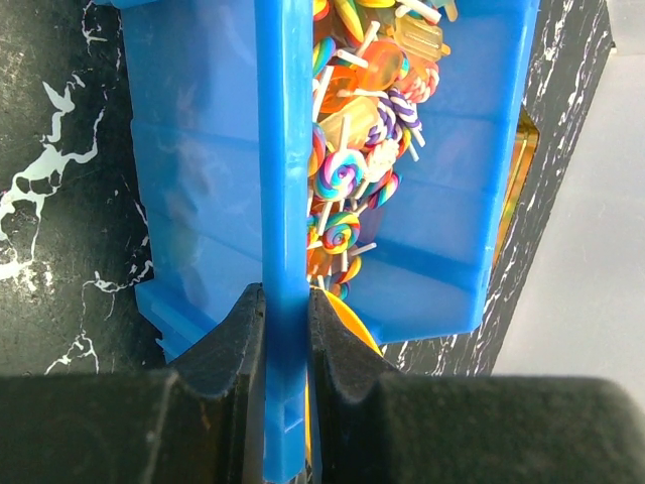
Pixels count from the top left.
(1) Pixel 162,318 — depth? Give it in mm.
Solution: 192 millimetres
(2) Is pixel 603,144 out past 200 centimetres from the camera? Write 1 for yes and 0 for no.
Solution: 0
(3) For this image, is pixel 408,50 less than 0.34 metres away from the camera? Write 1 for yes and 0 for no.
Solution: 1
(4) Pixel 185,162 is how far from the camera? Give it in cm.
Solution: 15.8 centimetres
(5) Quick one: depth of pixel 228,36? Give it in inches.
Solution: 5.0 inches
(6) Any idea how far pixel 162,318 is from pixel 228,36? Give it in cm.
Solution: 12.3 centimetres
